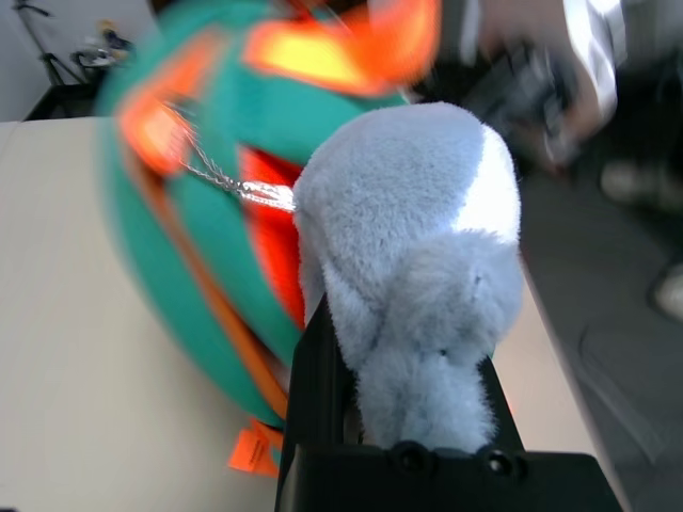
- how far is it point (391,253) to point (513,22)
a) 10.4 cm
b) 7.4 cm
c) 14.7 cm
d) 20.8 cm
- c
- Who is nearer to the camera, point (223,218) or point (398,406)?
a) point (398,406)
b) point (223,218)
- a
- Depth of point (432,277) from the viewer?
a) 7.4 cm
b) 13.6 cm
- a
